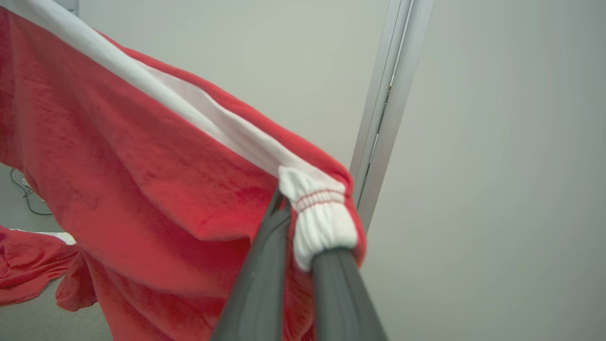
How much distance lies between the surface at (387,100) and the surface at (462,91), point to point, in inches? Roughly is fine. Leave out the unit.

5

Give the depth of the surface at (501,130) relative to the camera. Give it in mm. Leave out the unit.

393

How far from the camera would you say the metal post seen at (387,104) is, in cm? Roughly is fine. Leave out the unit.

45

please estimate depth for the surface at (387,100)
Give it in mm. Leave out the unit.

453

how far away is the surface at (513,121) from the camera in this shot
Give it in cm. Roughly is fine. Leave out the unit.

38

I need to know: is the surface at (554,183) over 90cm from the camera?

no

